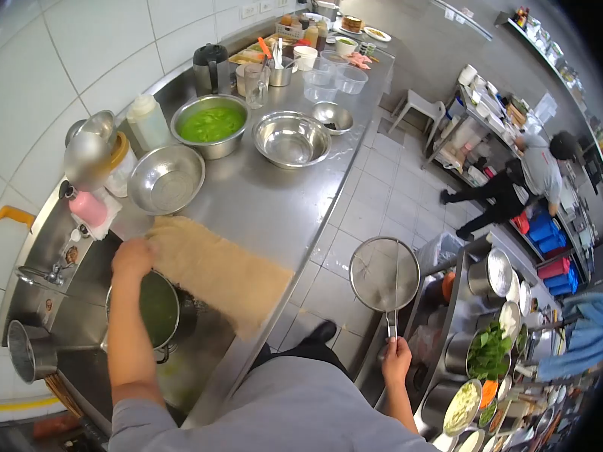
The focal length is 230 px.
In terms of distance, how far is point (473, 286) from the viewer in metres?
0.715

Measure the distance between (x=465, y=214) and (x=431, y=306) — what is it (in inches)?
63.49

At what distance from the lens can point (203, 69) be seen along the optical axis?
564 millimetres

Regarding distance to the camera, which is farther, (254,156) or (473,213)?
(473,213)

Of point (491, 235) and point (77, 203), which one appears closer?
point (77, 203)

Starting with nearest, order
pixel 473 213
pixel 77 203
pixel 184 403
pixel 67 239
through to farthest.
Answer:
pixel 77 203
pixel 67 239
pixel 184 403
pixel 473 213

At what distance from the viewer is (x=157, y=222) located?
1.775 feet

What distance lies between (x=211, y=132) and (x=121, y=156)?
0.280 metres

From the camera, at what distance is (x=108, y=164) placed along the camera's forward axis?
412 millimetres

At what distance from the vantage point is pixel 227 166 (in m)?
0.704

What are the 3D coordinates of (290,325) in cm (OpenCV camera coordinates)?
(-6.2, 61.7, 135.8)

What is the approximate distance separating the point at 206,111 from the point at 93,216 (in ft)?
1.629

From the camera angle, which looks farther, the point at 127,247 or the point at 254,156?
the point at 254,156

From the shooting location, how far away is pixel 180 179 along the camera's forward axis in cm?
60.6

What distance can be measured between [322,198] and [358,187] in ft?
4.143

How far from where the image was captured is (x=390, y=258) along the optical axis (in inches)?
22.40

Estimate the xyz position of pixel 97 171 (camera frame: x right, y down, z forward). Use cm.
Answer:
(-50.3, -14.3, 40.2)

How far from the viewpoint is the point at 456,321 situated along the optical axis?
663mm

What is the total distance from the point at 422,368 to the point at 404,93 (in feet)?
9.371

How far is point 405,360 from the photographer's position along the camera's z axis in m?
0.452

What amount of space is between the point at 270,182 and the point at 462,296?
809mm

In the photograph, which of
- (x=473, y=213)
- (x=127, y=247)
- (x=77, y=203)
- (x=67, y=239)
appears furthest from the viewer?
(x=473, y=213)

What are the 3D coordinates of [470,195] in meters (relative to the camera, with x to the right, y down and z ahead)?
(1.998, -0.357, 2.173)
